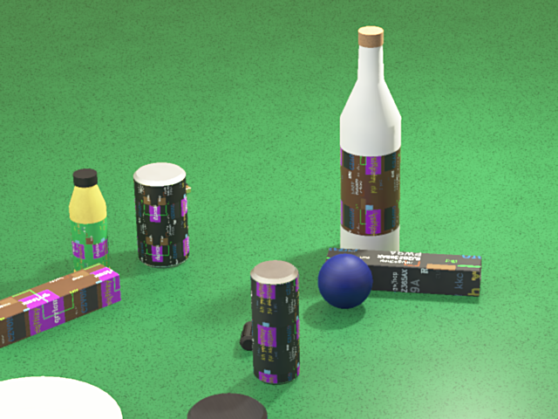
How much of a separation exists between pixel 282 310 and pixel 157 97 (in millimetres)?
920

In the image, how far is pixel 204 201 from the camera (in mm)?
2348

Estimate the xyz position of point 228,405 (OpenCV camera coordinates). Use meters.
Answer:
(-0.053, 0.208, 1.798)

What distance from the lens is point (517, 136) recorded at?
2533mm

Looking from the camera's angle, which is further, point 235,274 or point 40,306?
point 235,274

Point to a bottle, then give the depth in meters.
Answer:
[88,222], 2.091 meters

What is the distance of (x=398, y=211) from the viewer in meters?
2.162

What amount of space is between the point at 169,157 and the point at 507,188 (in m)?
0.498

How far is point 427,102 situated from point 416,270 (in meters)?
0.638

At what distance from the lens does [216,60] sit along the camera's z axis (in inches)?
112.40

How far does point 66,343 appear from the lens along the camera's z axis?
6.548ft

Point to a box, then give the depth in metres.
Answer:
(420, 271), 2.078 metres

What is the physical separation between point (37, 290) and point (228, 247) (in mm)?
291

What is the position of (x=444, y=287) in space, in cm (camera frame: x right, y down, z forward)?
(20.3, 9.6, 208.1)

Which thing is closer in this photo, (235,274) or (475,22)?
(235,274)

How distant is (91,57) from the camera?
2.883 m

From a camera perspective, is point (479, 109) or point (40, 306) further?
point (479, 109)

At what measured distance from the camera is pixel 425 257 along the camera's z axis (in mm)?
2101

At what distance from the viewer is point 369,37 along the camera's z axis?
205.9 cm
